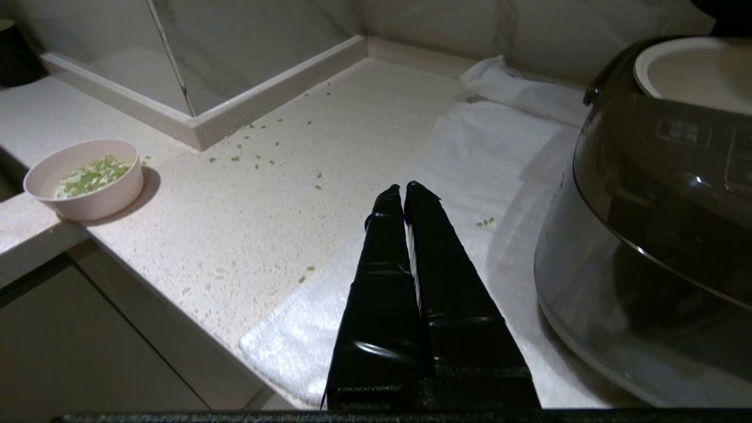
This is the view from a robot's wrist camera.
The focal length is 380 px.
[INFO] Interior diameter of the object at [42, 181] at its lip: 11.4 cm
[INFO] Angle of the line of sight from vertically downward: 46°
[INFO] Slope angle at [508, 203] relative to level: 3°
